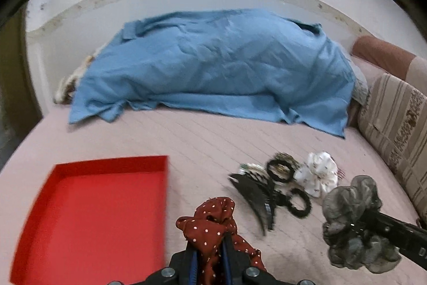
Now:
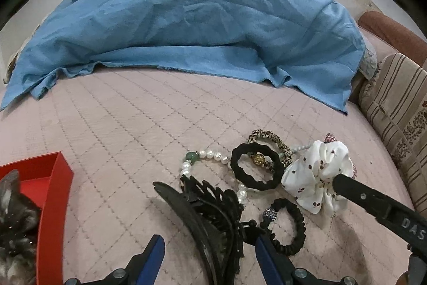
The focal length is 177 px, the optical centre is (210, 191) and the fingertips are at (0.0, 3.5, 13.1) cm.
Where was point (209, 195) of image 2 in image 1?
[258, 181]
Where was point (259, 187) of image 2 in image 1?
[282, 181]
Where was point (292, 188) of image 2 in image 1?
[300, 180]
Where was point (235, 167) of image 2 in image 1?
[268, 171]
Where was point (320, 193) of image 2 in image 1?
[317, 183]
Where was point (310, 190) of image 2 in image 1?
[311, 183]
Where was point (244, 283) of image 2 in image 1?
[278, 228]
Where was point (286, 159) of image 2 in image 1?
[296, 167]
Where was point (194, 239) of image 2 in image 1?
[251, 205]
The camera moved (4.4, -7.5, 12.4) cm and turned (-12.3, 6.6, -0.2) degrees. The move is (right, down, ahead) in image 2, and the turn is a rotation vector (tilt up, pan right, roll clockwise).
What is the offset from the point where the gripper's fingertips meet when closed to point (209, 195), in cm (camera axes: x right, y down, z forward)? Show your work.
Same point in image 1: (258, 181)
Lens distortion: small
With the camera's turn undone = (258, 181) rotated by (12.3, -6.6, 0.2) degrees = (238, 143)
Disparity in y = 143 - 195 = -52 px
Pixels from centre = 143 - 191 = -48 px
Depth = (focal length · move down - pixels from centre · move ahead) / disparity = (177 · (-7.5) - (-48) · 12.4) / (-52) = (-1327.5 - (-595.2)) / (-52) = -732.3 / (-52) = 14.1 cm
Right of the camera = (x - centre x) · depth / focal length = (209 - 210) · 14.1 / 177 = -0.1 cm
Down from the camera = (y - centre y) · depth / focal length = (195 - 191) · 14.1 / 177 = 0.3 cm
Offset = (right, down, depth) - fingertips = (-0.1, 0.3, 14.1) - (0.0, 3.5, 13.1) = (-0.1, -3.2, 1.0) cm
Between the fingers? no
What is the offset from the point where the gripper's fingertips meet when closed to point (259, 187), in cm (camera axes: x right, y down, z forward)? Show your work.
Same point in image 1: (282, 181)
Lens distortion: small
With the camera's turn undone = (282, 181) rotated by (12.3, -6.6, 0.2) degrees = (261, 143)
Disparity in y = 143 - 187 = -44 px
Pixels from centre = 143 - 191 = -48 px
Depth = (focal length · move down - pixels from centre · move ahead) / disparity = (177 · (-7.5) - (-48) · 12.4) / (-44) = (-1327.5 - (-595.2)) / (-44) = -732.3 / (-44) = 16.6 cm
Right of the camera = (x - centre x) · depth / focal length = (259 - 210) · 16.6 / 177 = 4.6 cm
Down from the camera = (y - centre y) · depth / focal length = (187 - 191) · 16.6 / 177 = -0.4 cm
Offset = (right, down, depth) - fingertips = (4.6, -0.4, 16.6) - (0.0, 3.5, 13.1) = (4.6, -3.9, 3.5) cm
Between the fingers? no
